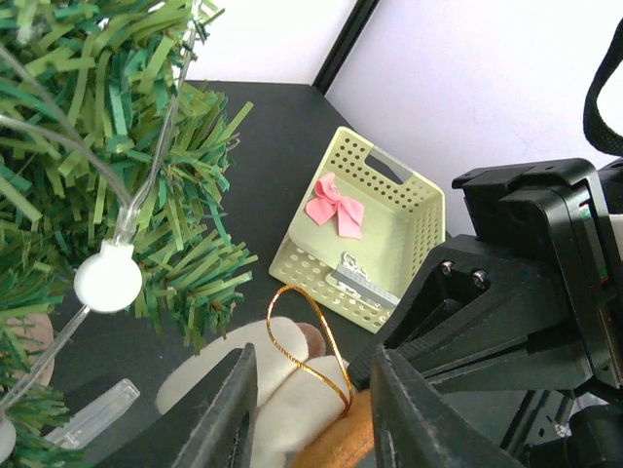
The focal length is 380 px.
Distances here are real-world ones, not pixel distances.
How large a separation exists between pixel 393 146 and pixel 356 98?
0.144 m

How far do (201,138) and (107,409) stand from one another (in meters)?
0.263

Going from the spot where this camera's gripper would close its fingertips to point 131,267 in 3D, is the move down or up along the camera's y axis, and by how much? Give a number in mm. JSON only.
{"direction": "up", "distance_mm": 25}

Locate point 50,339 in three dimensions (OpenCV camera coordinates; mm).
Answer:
(-200, 78, 287)

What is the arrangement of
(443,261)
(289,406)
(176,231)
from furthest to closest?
(443,261)
(289,406)
(176,231)

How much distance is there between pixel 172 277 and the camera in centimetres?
12.6

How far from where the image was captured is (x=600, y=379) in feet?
0.485

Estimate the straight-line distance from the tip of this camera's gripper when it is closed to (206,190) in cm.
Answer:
5.8

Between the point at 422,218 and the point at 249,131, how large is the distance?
1.067 feet

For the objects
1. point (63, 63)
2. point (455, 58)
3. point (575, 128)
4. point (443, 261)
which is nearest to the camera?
point (63, 63)

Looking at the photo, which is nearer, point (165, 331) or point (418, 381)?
point (418, 381)

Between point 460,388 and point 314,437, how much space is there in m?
0.055

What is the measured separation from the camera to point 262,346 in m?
0.169

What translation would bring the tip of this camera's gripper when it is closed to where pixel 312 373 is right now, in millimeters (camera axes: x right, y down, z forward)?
(-1, 19, 51)

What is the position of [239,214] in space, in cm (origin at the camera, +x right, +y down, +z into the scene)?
(-9.7, -2.9, 50.6)

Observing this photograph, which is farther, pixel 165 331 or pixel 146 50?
pixel 165 331

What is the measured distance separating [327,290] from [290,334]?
277 mm

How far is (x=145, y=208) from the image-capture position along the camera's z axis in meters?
0.096

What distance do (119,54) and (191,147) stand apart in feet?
0.112

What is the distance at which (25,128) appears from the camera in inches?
2.85

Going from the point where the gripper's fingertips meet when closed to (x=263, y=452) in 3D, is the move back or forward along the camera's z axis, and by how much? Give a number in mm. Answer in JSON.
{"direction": "forward", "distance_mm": 31}

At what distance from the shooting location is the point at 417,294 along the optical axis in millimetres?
168

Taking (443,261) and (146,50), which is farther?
(443,261)

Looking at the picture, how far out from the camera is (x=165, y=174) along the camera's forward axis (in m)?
0.093

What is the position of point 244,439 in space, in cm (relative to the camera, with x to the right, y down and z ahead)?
(-1.5, 4.4, 8.3)

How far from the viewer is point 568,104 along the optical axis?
0.609m

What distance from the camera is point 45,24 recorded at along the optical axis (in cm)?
7.2
